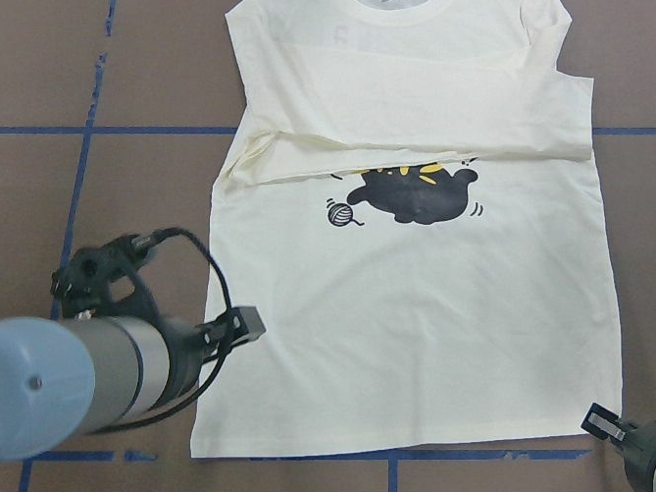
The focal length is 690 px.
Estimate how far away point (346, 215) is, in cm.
85.6
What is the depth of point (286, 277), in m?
0.83
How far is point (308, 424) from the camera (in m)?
0.77
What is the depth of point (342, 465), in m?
0.76
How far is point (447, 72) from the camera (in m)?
0.93
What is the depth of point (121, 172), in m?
0.87
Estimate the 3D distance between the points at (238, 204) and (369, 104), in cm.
21.3
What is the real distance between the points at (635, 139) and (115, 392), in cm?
69.8
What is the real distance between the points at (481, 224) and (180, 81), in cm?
45.0
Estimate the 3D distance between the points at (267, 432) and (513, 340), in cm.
29.7
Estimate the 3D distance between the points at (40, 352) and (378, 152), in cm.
55.2
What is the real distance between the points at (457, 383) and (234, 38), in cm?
54.8
